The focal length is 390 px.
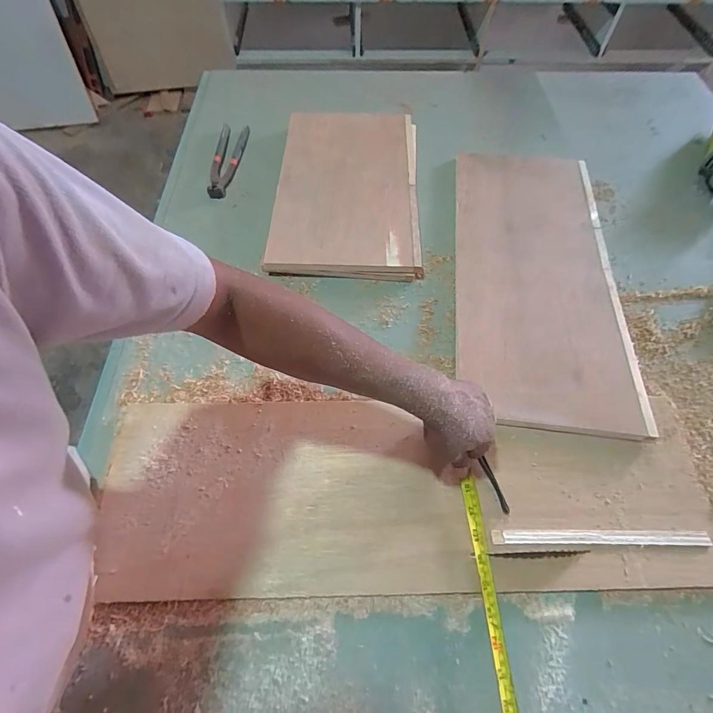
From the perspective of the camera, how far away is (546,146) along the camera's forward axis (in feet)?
3.12

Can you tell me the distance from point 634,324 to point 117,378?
2.614 ft

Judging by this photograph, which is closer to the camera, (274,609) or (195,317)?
(195,317)

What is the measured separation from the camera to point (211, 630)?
41.8 cm

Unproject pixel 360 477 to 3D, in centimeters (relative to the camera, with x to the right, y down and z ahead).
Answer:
(0.6, 15.1, 49.0)

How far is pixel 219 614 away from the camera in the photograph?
424 mm

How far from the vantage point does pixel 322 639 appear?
0.42 meters

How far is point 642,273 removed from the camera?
0.69 meters

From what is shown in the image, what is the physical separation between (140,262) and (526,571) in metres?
0.49

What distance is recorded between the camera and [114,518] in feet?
1.52

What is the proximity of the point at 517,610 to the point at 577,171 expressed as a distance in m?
0.79

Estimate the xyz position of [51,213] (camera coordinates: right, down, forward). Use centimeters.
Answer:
(-15.8, -7.4, 20.3)

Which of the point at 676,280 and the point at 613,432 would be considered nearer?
the point at 613,432

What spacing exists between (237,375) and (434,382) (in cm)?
30.7

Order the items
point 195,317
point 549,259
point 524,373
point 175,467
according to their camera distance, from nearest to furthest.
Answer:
point 195,317
point 175,467
point 524,373
point 549,259

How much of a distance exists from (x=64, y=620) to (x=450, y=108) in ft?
3.74

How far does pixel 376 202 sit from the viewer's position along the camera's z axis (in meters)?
0.70

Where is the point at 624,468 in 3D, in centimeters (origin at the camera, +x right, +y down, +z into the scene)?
(34.5, 14.5, 50.6)

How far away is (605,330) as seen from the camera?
60.0cm

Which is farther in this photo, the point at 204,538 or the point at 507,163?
the point at 507,163

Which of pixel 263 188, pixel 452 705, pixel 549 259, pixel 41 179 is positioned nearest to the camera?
pixel 41 179

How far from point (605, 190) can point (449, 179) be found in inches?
13.13

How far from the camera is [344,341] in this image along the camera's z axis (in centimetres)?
37.0
